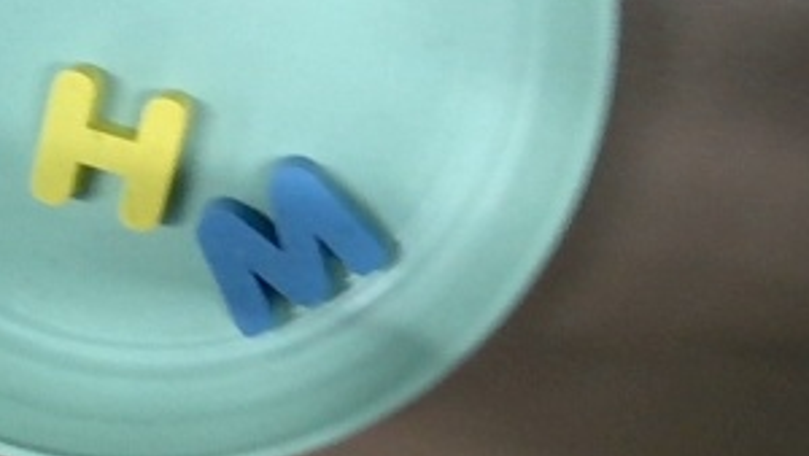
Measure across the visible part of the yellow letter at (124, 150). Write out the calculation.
Actual size ≈ 3.1 cm
Opposite edges: (42, 127), (177, 166)
Apparent size = sqrt((177 - 42)^2 + (166 - 127)^2) = 141 px
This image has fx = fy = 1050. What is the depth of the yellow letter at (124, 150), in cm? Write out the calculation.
Depth = focal length * actual size / apparent size = 1050 * 3.1 / 141 = 23.1 cm
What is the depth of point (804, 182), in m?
0.23
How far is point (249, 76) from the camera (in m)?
0.23
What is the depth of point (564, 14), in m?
0.21
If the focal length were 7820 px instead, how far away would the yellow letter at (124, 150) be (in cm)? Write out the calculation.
Depth = focal length * actual size / apparent size = 7820 * 3.1 / 141 = 171.9 cm
